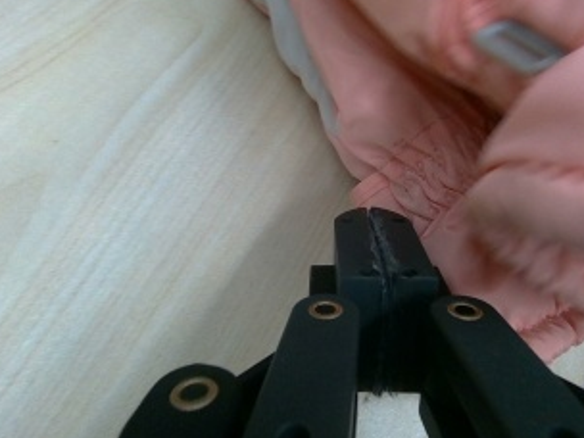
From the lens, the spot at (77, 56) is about 5 in away.
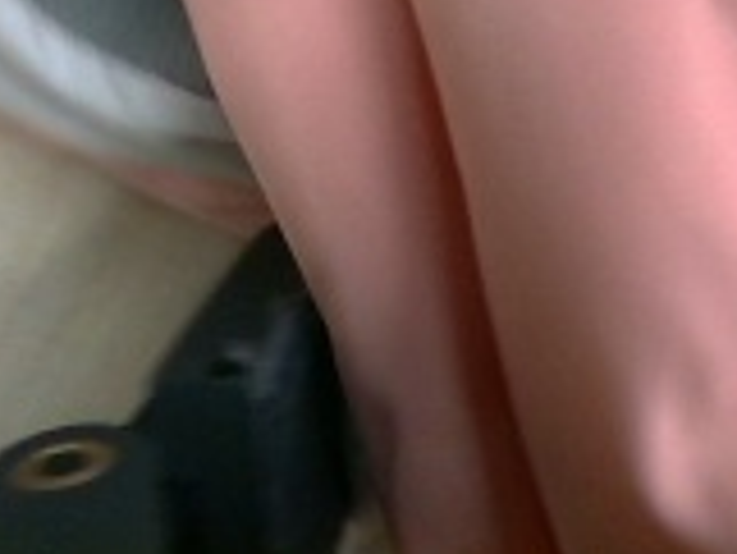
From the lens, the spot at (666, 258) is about 2 in away.
